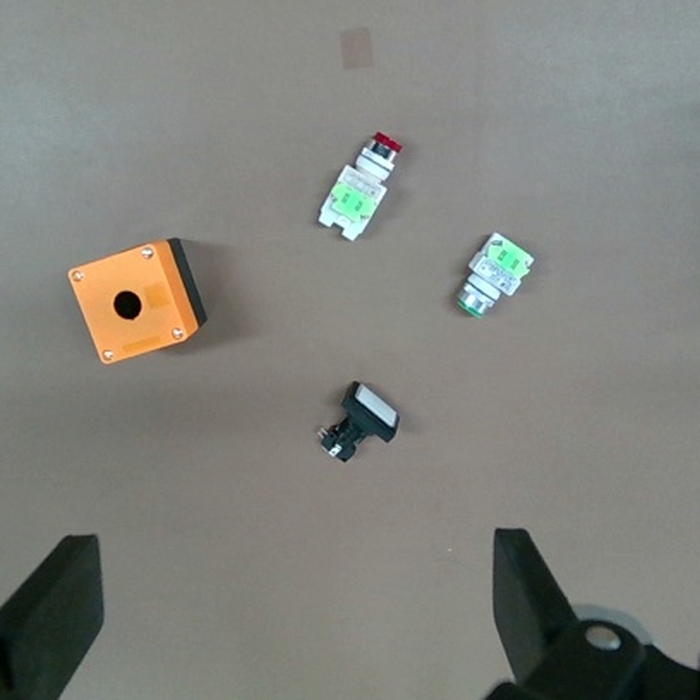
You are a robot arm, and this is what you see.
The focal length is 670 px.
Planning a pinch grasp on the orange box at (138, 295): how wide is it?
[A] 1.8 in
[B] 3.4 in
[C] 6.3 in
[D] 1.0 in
[B]
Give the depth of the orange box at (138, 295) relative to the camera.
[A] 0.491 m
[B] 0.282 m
[A]
